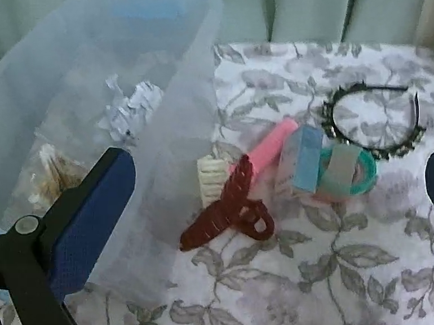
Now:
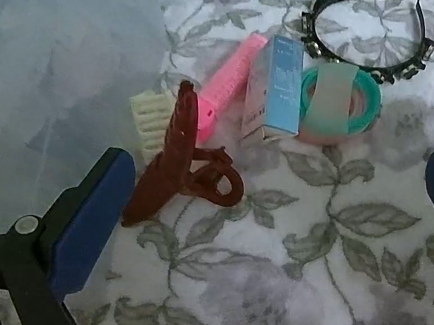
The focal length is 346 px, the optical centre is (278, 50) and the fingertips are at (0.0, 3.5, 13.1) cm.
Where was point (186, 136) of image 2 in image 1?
[241, 190]
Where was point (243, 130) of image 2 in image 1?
[275, 189]
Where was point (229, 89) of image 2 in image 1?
[267, 158]
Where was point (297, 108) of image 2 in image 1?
[315, 175]
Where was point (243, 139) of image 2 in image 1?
[276, 195]
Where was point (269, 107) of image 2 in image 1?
[296, 173]
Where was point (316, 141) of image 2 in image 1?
[327, 199]
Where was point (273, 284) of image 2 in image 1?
[289, 295]
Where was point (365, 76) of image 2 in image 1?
[367, 154]
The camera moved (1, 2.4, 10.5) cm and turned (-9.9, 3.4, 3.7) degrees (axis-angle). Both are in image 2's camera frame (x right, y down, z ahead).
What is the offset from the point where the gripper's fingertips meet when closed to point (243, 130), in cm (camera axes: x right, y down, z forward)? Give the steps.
Match in image 1: (275, 189)
Lens distortion: too large to triangulate
Estimated depth ≈ 24.9 cm
Right of the camera ≈ -2.6 cm
Down from the camera ≈ 5.9 cm
From the fingertips = (right, down, depth) − fingertips = (-2.6, 5.9, 24.9) − (0.0, 3.5, 13.1) = (-2.6, 2.4, 11.8) cm
Between the fingers? no
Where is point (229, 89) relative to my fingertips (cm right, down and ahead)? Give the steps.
Match in image 1: (267, 158)
Lens distortion: small
Without the rotation = (267, 158) rotated by (9.9, -3.4, -3.7) degrees = (252, 97)
Parallax in x = 252 − 229 = 23 px
Pixels from centre = 252 − 278 = -26 px
Depth = (focal length × move right − pixels from centre × move ahead) / parallax = (346 × 1 − (-26) × 10.5) / 23 = (346 − (-273)) / 23 = 619 / 23 = 26.9 cm
Right of the camera = (x − centre x) × depth / focal length = (229 − 278) × 26.9 / 346 = -3.8 cm
Down from the camera = (y − centre y) × depth / focal length = (89 − 50) × 26.9 / 346 = 3.0 cm
From the fingertips = (right, down, depth) − fingertips = (-3.8, 3.0, 26.9) − (0.0, 3.5, 13.1) = (-3.8, -0.5, 13.8) cm
Between the fingers? no
